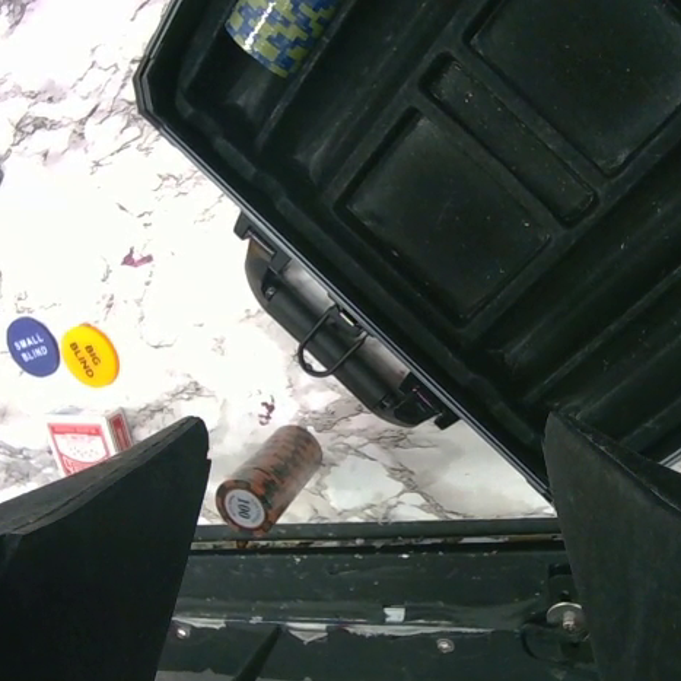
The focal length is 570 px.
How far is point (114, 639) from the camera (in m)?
0.099
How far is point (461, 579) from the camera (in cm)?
39.1
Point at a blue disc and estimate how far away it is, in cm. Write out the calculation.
Position in the image: (32, 343)
Endpoints: (10, 324), (56, 369)
Size in pixels = sqrt((56 - 10)^2 + (369 - 324)^2) = 64 px
Actual size: about 4.9 cm
Depth = focal length * actual size / size in pixels = 570 * 4.9 / 64 = 43.6 cm
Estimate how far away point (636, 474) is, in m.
0.098
